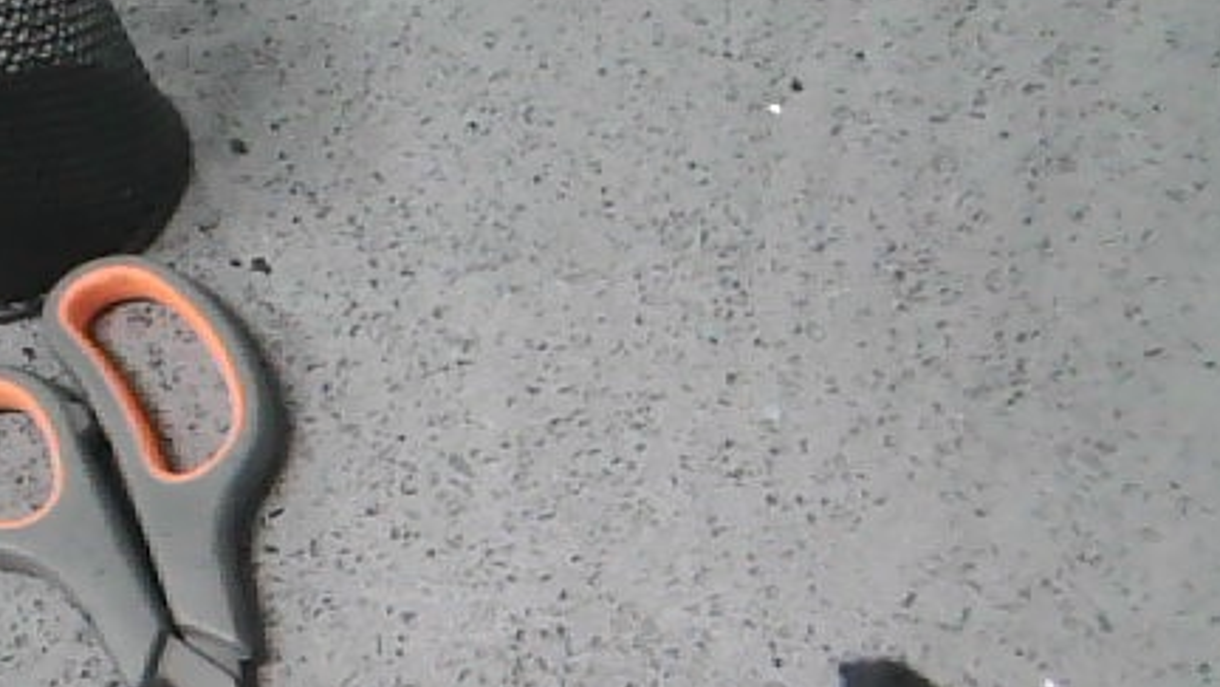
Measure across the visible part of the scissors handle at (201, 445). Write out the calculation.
Physical size ~ 3.5 cm
Endpoints: (121, 481), (281, 410)
Size in pixels = sqrt((281 - 121)**2 + (481 - 410)**2) = 175 px
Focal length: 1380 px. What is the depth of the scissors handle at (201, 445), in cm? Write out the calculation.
Depth = focal length * physical size / size in pixels = 1380 * 3.5 / 175 = 27.6 cm
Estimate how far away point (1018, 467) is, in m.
0.260
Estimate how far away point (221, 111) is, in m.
0.352
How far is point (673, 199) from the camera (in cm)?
31.1
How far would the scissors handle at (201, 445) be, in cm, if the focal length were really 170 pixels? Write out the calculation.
Depth = focal length * physical size / size in pixels = 170 * 3.5 / 175 = 3.4 cm
